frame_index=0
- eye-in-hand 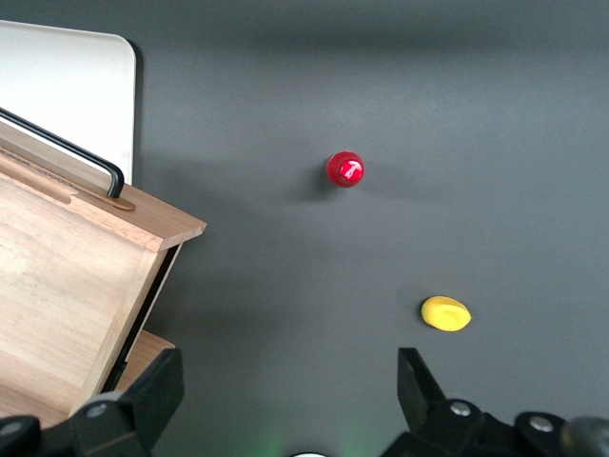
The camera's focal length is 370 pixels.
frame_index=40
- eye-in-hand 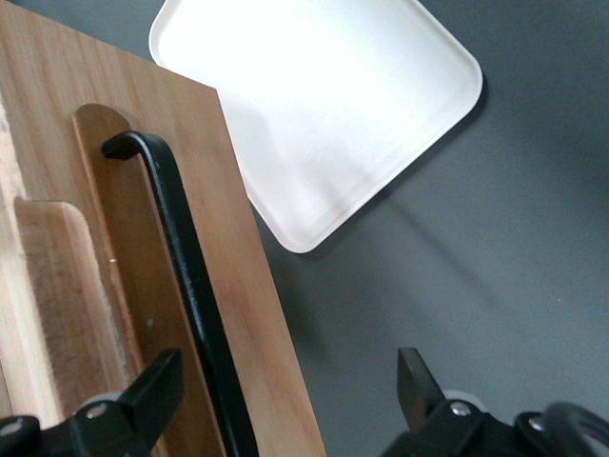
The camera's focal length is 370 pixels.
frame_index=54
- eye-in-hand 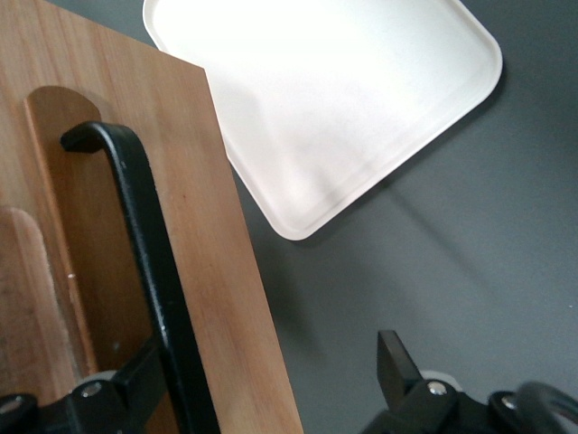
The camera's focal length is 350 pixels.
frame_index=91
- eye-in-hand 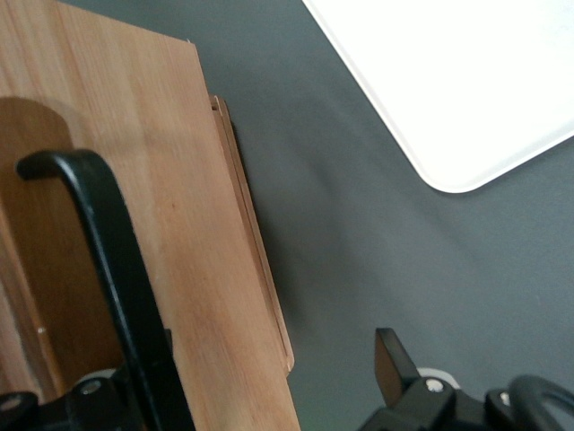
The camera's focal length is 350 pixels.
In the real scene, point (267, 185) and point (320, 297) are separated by fourteen centimetres, point to point.
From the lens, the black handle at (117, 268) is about ten centimetres away.
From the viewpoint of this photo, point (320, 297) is forty centimetres away.
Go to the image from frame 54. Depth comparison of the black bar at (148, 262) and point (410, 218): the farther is point (410, 218).
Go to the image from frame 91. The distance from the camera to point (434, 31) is twenty-nine centimetres.
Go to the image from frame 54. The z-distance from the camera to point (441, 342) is thirty-four centimetres.
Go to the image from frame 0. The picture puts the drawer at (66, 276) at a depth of forty-four centimetres.
